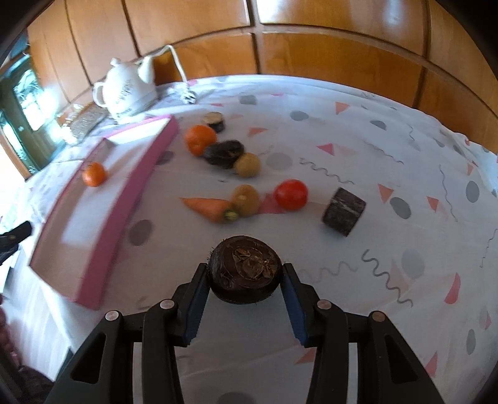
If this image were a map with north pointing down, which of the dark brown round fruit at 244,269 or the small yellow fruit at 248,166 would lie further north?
the dark brown round fruit
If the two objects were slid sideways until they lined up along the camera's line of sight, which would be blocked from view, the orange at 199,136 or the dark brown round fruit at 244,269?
the orange
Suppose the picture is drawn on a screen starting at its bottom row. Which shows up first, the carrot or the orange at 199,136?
the carrot
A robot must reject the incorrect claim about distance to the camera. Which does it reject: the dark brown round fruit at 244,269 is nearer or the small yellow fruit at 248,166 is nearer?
the small yellow fruit is nearer
